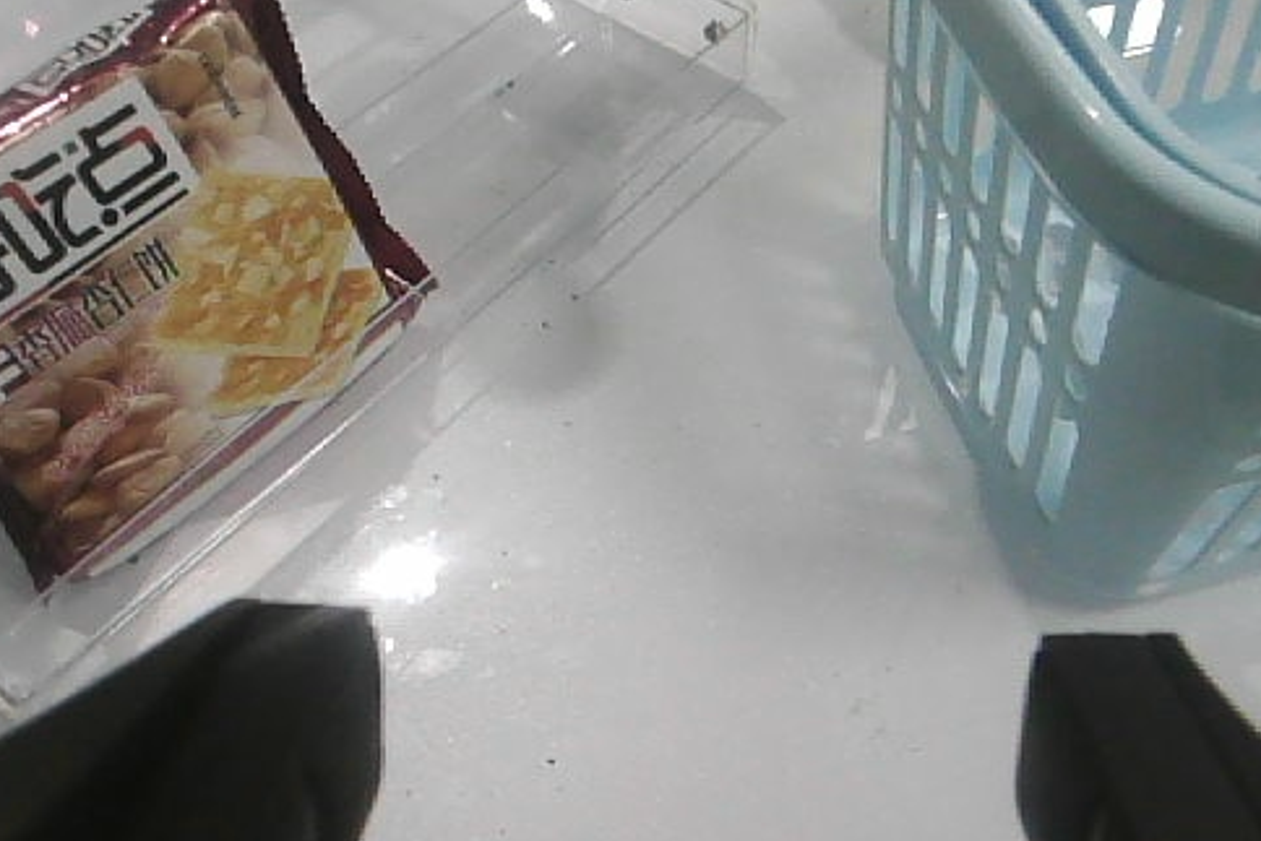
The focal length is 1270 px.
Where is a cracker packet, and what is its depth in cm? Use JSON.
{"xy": [141, 259], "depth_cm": 34.1}
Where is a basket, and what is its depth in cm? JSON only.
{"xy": [1220, 175], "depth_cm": 22.3}
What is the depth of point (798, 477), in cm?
40.4
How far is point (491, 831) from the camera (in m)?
0.34
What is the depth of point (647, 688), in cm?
36.1
